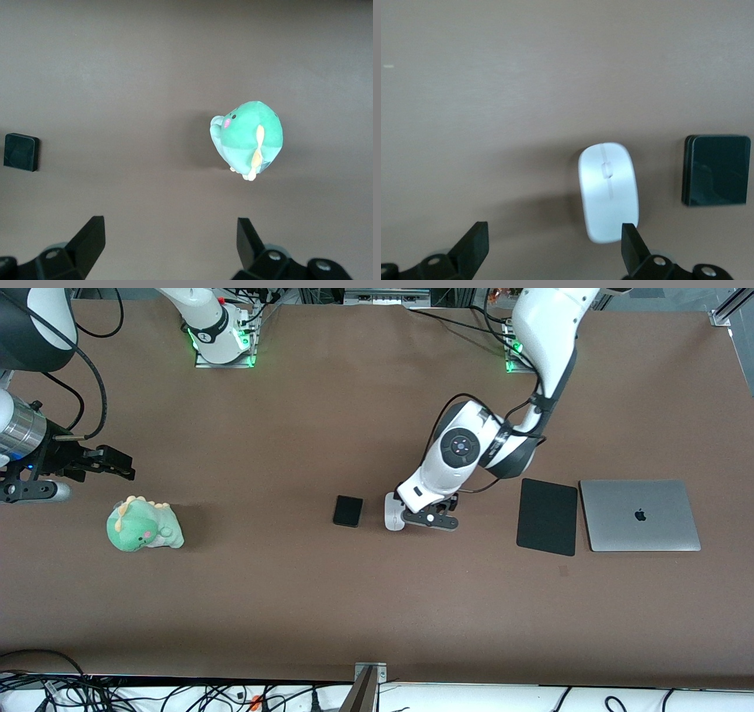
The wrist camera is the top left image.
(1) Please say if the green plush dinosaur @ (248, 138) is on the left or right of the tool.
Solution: Right
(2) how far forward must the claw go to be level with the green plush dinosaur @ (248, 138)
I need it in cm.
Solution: 19.2 cm
